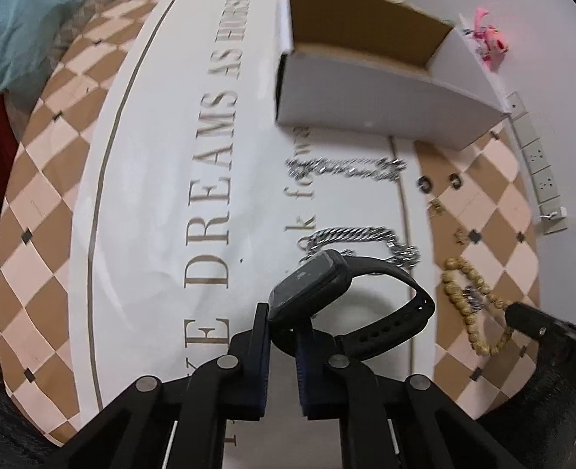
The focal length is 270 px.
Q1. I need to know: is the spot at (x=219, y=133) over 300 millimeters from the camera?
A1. Nope

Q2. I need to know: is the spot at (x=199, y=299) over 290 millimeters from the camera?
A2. Nope

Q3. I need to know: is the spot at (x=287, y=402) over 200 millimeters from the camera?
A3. Nope

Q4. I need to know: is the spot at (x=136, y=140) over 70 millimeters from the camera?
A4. Yep

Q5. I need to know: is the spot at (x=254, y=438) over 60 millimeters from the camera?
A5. Yep

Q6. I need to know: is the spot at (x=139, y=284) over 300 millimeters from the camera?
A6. Nope

